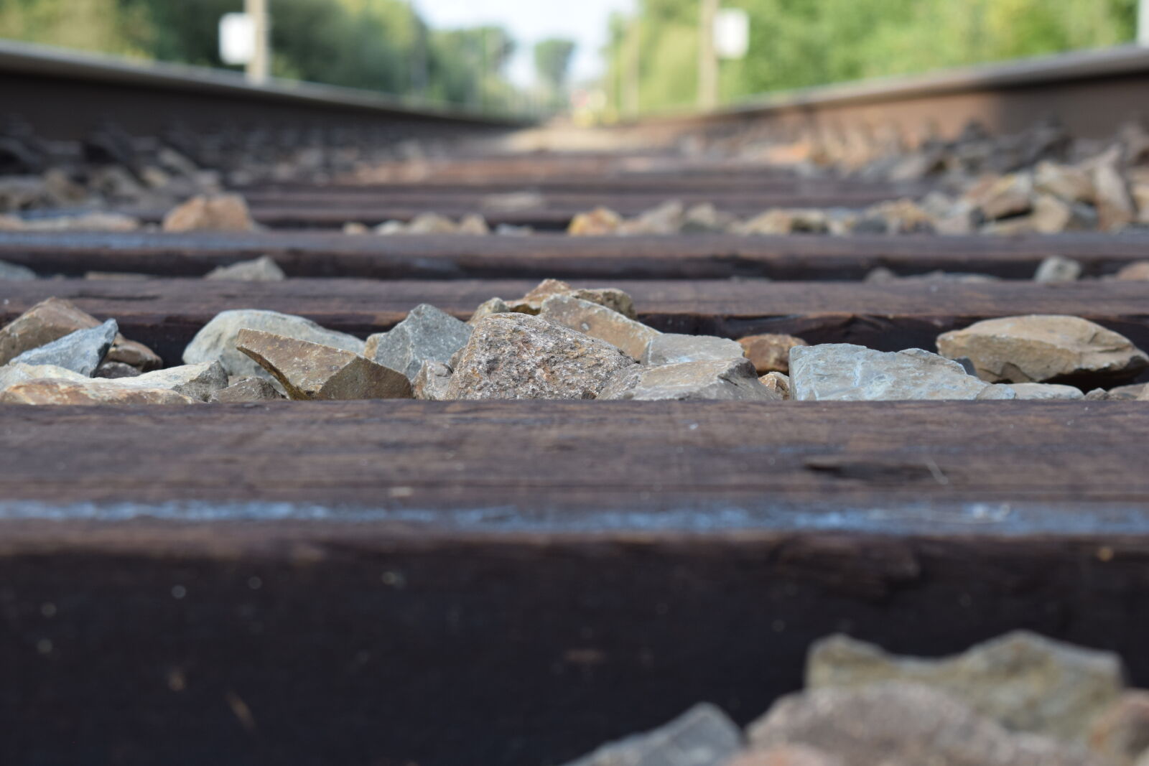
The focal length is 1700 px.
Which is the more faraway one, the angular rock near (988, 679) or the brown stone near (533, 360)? the brown stone
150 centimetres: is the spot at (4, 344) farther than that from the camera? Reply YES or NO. NO
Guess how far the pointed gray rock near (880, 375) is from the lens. 51.9 centimetres
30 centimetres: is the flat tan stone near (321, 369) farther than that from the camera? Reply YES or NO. YES
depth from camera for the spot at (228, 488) 41.0 centimetres
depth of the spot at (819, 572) 38.9 centimetres
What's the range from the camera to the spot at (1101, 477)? 41.6 centimetres
